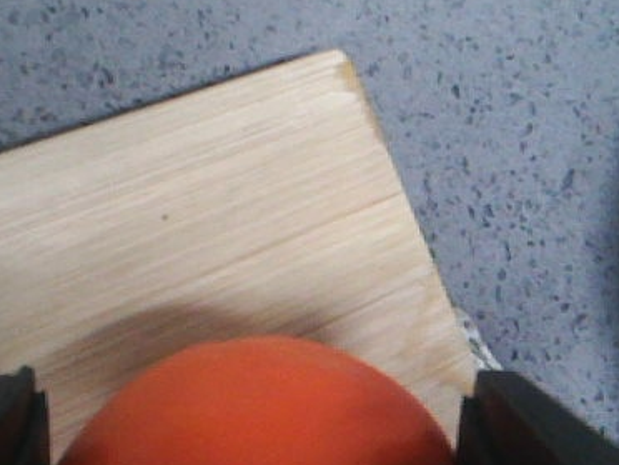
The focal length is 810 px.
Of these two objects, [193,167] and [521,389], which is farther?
[193,167]

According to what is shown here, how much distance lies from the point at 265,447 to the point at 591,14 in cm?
16.8

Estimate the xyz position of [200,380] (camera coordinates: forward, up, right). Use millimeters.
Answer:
(112, -20, -15)

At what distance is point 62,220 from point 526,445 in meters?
0.09

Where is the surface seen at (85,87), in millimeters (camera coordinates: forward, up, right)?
(170, 31, -47)

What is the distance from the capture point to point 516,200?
0.676 ft

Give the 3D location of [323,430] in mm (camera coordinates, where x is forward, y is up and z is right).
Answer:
(104, -25, 2)

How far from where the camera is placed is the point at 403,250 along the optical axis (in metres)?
0.17

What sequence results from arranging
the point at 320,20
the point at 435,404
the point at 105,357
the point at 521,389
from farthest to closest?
the point at 320,20 > the point at 435,404 > the point at 105,357 > the point at 521,389

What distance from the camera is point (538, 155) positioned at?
0.21 metres

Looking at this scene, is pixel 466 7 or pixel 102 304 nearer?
pixel 102 304

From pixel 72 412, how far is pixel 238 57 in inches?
3.38

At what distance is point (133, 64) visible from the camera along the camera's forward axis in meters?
0.17

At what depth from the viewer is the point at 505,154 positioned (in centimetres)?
20.7

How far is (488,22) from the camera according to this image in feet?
0.69

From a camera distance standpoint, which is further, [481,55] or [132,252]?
[481,55]

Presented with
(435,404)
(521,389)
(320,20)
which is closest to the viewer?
(521,389)

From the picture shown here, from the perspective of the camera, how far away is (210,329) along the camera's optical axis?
6.21 inches

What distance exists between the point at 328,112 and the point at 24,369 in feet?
0.29

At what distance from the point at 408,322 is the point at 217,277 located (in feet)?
0.14

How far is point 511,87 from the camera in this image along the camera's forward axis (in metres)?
0.21

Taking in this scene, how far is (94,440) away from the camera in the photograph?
11.0cm
